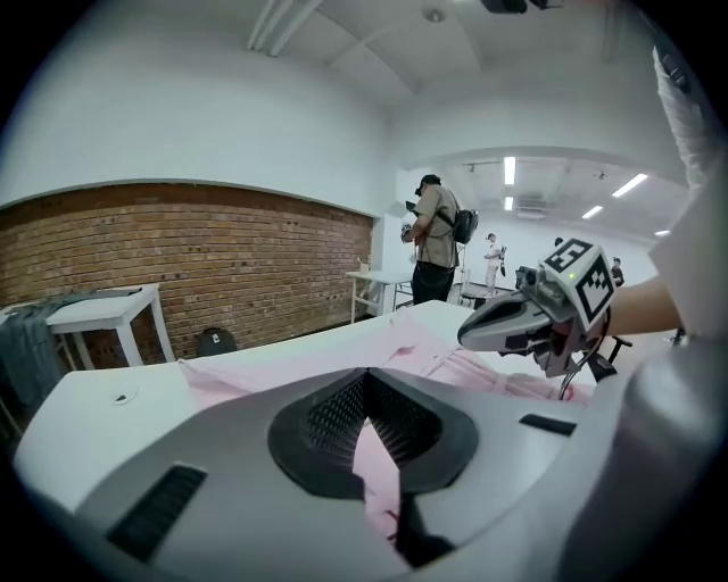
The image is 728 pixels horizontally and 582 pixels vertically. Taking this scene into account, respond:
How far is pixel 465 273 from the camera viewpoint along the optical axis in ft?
14.925

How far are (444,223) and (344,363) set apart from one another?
112.1 cm

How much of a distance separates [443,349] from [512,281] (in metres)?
5.783

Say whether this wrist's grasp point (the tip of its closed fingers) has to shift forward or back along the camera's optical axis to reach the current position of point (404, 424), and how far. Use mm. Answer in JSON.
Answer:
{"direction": "back", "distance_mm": 40}

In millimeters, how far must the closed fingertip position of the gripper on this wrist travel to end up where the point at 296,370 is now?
226

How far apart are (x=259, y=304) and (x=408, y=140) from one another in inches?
96.73

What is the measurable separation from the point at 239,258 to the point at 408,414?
4.856 ft

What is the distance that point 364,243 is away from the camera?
2105 mm

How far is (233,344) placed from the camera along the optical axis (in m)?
1.097

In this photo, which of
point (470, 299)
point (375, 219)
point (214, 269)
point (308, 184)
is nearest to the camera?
point (214, 269)

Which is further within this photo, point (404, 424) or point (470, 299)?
point (470, 299)

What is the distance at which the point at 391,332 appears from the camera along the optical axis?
17.69 inches

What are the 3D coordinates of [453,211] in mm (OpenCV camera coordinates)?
(622, -512, 1037)

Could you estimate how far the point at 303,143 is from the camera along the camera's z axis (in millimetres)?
1159

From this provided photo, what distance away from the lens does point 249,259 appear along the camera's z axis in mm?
1204

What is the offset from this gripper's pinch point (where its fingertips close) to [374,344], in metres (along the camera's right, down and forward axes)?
(0.020, 0.084, 0.273)

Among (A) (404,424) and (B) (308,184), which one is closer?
(A) (404,424)

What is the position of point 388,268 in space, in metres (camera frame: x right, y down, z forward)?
(0.334, -0.228, 2.187)

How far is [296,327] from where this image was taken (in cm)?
162.0

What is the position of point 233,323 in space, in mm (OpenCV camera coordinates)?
(-1048, 303, 1178)

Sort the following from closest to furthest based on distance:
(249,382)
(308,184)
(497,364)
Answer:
(249,382), (497,364), (308,184)

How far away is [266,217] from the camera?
123.4cm

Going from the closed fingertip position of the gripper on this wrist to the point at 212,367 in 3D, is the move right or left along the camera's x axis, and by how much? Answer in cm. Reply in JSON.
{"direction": "left", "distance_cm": 27.7}

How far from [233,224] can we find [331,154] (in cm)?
108.9

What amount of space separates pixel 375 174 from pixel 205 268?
6.463ft

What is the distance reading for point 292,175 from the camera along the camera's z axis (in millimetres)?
1188

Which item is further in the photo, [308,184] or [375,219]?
[375,219]
